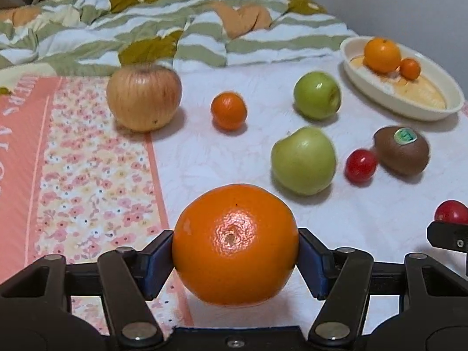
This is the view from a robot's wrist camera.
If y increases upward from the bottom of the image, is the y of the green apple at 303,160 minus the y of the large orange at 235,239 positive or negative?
positive
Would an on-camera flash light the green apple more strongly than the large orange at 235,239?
no
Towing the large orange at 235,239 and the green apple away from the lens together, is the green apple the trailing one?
no
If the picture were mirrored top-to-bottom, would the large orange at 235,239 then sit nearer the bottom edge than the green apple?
no
